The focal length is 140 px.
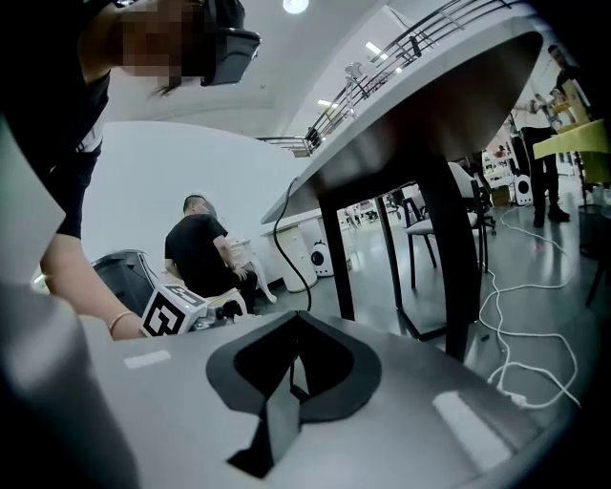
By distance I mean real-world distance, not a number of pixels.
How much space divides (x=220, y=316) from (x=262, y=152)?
250.7 cm

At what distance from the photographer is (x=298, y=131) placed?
604.7 centimetres

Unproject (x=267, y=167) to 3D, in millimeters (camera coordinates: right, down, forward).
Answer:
(-547, -1162, 2116)

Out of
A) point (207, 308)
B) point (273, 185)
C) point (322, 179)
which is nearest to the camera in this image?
point (207, 308)

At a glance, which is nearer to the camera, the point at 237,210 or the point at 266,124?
the point at 237,210

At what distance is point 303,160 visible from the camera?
4280mm

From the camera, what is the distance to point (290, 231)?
154.4 centimetres

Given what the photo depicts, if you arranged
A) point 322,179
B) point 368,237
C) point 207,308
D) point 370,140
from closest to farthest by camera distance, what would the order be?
point 370,140, point 207,308, point 322,179, point 368,237

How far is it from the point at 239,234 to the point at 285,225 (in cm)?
76.1

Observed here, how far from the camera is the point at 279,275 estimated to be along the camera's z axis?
2.044 metres

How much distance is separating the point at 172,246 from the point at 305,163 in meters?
4.337

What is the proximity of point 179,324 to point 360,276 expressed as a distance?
153.6 centimetres

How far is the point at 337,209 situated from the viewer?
46.0cm

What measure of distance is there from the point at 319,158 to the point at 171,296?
0.858ft

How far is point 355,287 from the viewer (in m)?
1.248

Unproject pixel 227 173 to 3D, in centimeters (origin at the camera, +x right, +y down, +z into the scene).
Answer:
(-105.5, -95.7, 180.8)

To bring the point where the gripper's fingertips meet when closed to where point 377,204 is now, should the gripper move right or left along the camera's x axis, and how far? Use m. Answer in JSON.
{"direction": "right", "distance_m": 0.367}

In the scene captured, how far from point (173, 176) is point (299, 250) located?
6.330ft

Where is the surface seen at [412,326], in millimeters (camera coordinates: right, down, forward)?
(542, 418, 547)

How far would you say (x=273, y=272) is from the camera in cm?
200.7

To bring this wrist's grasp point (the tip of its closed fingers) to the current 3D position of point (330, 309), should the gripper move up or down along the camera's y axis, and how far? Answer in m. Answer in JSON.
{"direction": "down", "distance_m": 0.486}

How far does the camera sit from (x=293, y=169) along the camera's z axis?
7.678ft

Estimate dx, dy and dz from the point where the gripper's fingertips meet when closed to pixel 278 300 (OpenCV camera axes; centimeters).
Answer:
(-26.7, 62.4, 146.1)

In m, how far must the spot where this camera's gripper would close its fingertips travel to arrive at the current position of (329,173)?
0.202

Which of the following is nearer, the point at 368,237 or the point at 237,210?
the point at 237,210

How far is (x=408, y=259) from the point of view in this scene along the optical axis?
131.6 cm
